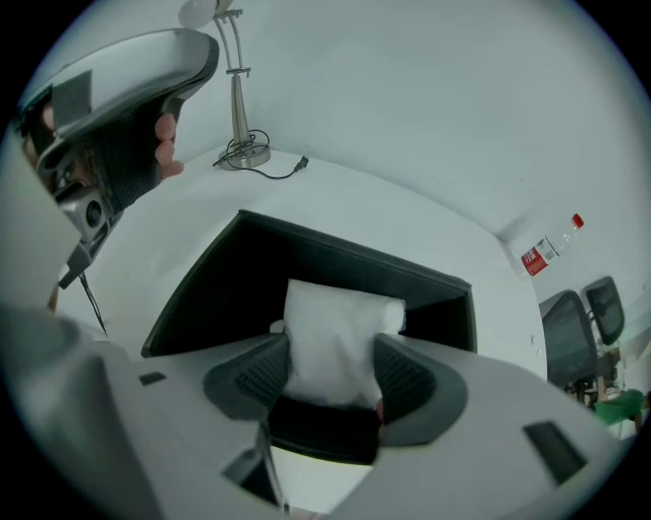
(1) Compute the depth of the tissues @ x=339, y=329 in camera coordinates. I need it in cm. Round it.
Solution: 10 centimetres.
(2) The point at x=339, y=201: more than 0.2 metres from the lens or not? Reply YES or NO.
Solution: YES.
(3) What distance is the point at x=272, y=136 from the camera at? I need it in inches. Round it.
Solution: 16 inches.
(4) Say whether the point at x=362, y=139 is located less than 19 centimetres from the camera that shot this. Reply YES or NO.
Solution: NO.
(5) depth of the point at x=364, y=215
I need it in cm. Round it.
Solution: 28 centimetres.
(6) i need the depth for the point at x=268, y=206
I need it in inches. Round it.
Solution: 11 inches.
